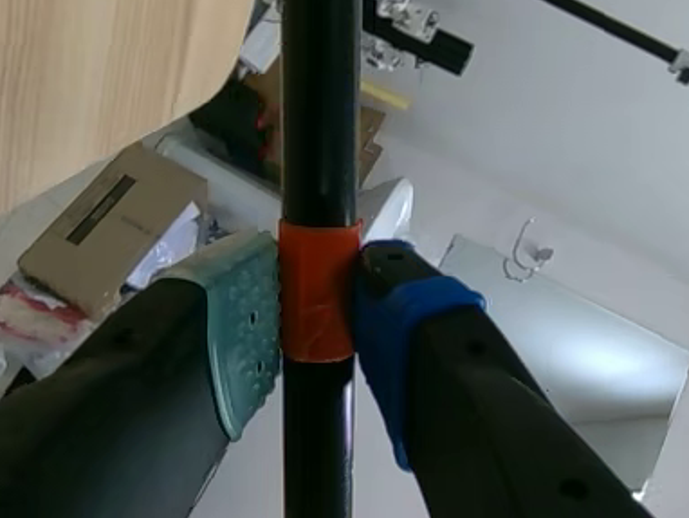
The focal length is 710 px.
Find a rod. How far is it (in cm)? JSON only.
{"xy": [321, 51], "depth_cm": 10.2}
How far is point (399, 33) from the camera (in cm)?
165.3
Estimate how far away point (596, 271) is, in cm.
246.2
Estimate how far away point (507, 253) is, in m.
2.484
